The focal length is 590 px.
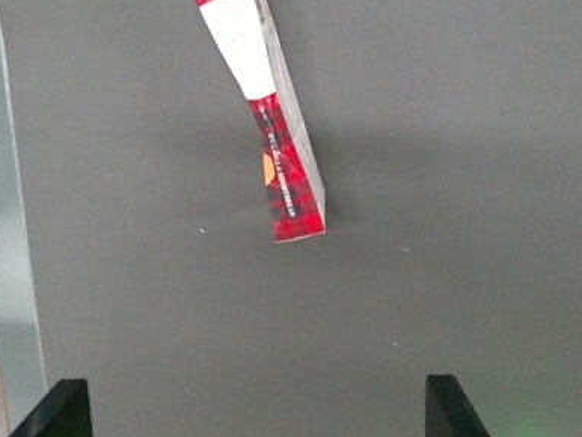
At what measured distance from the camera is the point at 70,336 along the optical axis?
66.3 cm

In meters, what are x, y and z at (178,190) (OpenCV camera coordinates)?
(-0.111, -0.028, 0.579)

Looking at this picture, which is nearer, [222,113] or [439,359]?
[222,113]

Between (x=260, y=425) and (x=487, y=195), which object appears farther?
(x=260, y=425)

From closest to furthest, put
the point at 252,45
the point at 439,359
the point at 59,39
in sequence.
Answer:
1. the point at 252,45
2. the point at 59,39
3. the point at 439,359

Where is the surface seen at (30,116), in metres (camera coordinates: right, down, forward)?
(-0.251, -0.099, 0.562)

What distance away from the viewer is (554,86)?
0.508 metres

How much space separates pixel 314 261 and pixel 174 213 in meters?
0.150

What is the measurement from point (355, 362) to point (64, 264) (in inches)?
13.02

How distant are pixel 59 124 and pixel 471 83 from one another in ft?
1.272

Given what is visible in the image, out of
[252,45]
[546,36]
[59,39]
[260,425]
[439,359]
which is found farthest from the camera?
[260,425]

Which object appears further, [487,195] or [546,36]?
[487,195]

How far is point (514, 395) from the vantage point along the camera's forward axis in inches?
25.41

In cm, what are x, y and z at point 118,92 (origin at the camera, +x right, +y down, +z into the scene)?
(-16.2, -11.8, 54.4)

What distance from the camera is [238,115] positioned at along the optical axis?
54.3cm

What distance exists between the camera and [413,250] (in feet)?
1.919

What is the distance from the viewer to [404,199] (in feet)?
1.848

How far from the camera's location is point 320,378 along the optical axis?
65.8cm

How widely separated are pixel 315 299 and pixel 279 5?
296 mm

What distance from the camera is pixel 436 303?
1.991ft

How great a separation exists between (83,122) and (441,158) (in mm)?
342

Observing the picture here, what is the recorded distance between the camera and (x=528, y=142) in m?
0.531

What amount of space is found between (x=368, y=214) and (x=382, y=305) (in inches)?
4.10
